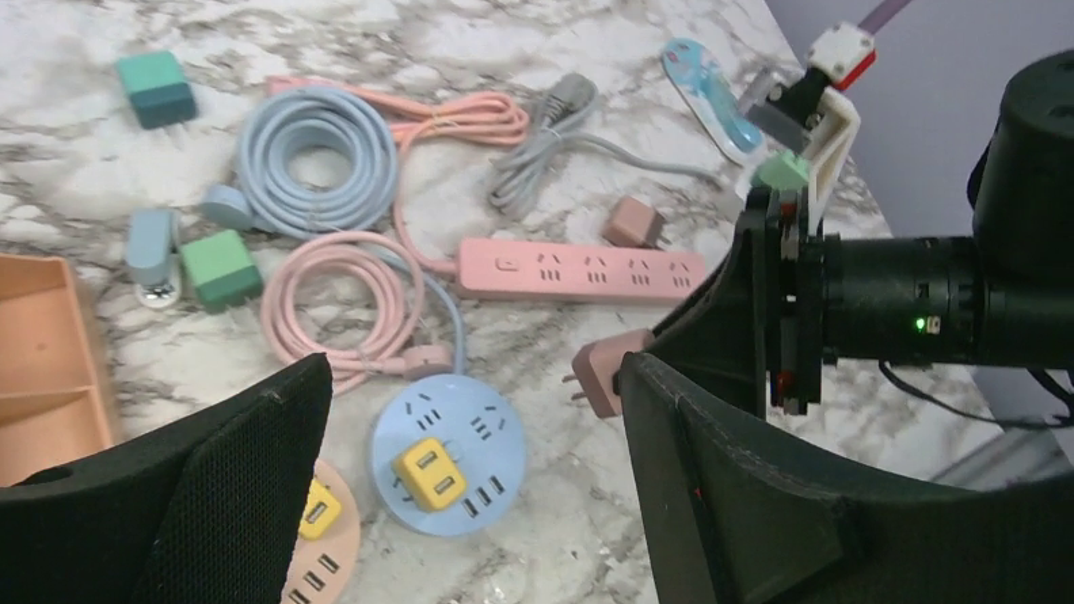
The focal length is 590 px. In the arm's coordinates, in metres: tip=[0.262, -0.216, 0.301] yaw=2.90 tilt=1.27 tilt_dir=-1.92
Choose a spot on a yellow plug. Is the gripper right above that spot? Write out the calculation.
Yellow plug: pixel (429, 474)
Where the gripper would land: (356, 468)
Offset right in the picture ≈ 0.035 m
Offset up in the picture ≈ -0.009 m
Picture right, in the arm's axes = (cos(yaw), sin(yaw)) = (cos(2.90), sin(2.90)) = (-0.971, 0.239)
Picture up, in the arm's axes = (-sin(yaw), cos(yaw)) = (-0.239, -0.971)
Move = offset right × picture right + offset up × picture up = 0.035 × (-0.971, 0.239) + (-0.009) × (-0.239, -0.971) = (-0.032, 0.017) m
Target = tip + move = (0.262, -0.216) + (-0.032, 0.017) = (0.230, -0.199) m
Distance to move = √((-0.032)² + 0.017²) = 0.036 m
Lined up (within 0.02 m)? 0.036 ≥ 0.02, so no
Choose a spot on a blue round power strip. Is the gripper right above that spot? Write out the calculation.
Blue round power strip: pixel (449, 407)
Where the gripper would land: (356, 468)
Offset right in the picture ≈ 0.057 m
Offset up in the picture ≈ 0.040 m
Picture right, in the arm's axes = (cos(yaw), sin(yaw)) = (cos(2.90), sin(2.90)) = (-0.971, 0.239)
Picture up, in the arm's axes = (-sin(yaw), cos(yaw)) = (-0.239, -0.971)
Move = offset right × picture right + offset up × picture up = 0.057 × (-0.971, 0.239) + 0.040 × (-0.239, -0.971) = (-0.065, -0.025) m
Target = tip + move = (0.262, -0.216) + (-0.065, -0.025) = (0.197, -0.241) m
Distance to move = √((-0.065)² + (-0.025)²) = 0.070 m
Lined up (within 0.02 m)? 0.070 ≥ 0.02, so no
